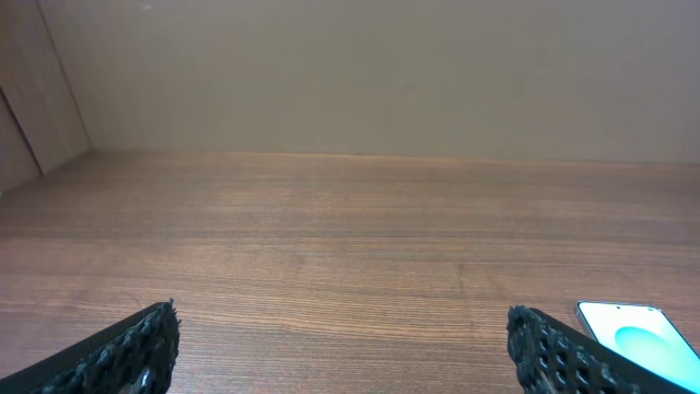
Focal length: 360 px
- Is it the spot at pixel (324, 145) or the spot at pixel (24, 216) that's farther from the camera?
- The spot at pixel (324, 145).
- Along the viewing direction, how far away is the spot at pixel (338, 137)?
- 24.5 inches.
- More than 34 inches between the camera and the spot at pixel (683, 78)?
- No.
